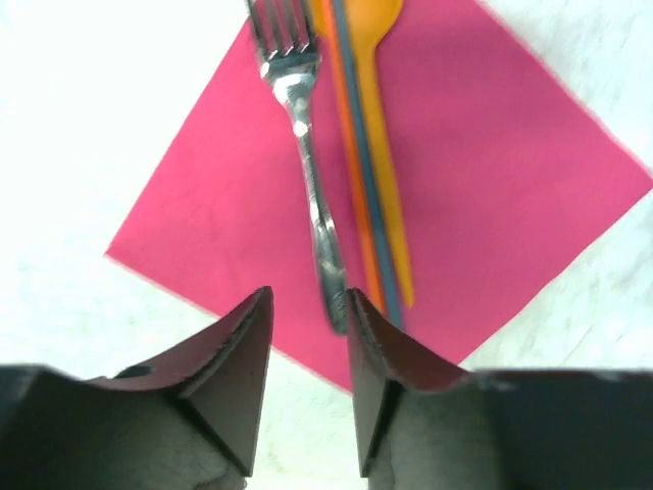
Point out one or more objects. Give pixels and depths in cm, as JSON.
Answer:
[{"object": "fork", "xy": [304, 143], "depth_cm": 19.2}, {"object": "napkin", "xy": [490, 185], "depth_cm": 19.9}]

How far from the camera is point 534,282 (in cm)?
22.2

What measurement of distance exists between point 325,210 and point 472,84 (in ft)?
0.29

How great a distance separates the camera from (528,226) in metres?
0.21

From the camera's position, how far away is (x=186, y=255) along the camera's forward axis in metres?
0.22

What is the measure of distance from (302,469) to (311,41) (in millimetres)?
272

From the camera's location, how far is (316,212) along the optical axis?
0.672 feet

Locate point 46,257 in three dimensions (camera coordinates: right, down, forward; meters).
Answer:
(-0.154, 0.005, 0.220)

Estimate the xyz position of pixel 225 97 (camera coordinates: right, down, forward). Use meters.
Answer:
(-0.045, -0.070, 0.184)

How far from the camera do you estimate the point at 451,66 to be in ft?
0.58

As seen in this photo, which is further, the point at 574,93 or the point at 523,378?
the point at 574,93

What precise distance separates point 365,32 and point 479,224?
4.24 inches

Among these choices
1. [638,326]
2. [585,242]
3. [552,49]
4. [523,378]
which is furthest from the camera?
[638,326]

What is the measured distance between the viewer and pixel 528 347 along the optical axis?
241mm

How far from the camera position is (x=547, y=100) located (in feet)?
0.60

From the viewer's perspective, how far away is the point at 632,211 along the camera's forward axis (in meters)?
0.20

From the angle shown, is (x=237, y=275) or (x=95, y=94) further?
(x=237, y=275)

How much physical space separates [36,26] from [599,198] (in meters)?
0.28
